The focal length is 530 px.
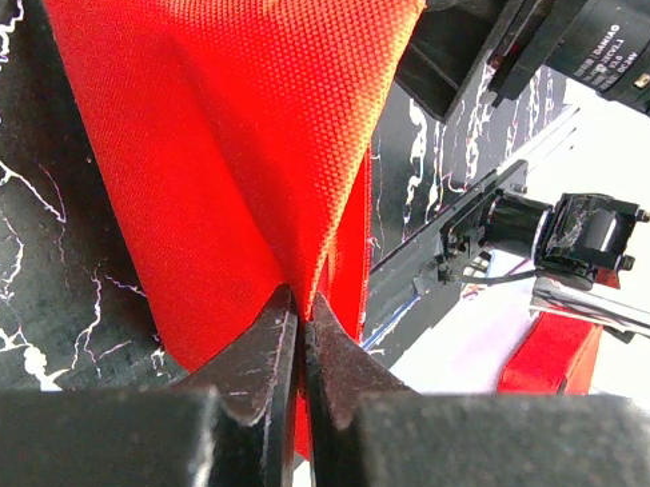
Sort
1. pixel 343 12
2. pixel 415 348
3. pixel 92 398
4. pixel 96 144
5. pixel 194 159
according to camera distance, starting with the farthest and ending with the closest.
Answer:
pixel 415 348 → pixel 96 144 → pixel 194 159 → pixel 343 12 → pixel 92 398

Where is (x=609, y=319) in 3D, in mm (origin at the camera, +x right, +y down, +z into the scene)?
(433, 116, 810)

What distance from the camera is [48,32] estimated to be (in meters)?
0.181

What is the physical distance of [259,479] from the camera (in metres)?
0.054

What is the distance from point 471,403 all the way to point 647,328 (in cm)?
88.5

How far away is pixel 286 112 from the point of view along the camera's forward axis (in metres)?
0.111

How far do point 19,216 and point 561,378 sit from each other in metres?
0.807

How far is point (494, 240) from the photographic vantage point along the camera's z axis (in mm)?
558

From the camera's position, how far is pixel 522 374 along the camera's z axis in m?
0.827

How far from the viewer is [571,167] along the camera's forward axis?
0.793 meters

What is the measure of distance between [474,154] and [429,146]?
0.099 meters

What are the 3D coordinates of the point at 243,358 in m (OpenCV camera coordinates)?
(-0.014, 0.020, 0.092)

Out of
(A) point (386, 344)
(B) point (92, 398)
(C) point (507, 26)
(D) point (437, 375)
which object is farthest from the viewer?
(D) point (437, 375)

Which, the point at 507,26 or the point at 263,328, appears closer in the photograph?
the point at 263,328

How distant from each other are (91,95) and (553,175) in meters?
0.715

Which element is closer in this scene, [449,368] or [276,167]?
[276,167]

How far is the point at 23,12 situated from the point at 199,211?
9.6 cm

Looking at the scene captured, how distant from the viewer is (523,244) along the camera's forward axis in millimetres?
538

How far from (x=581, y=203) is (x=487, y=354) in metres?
0.329

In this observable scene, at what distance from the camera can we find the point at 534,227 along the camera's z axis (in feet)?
1.733

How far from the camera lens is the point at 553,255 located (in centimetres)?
50.1

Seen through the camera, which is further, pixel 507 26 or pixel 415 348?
pixel 415 348

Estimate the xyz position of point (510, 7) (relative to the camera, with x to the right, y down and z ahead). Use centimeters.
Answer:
(7.5, -9.6, 21.0)
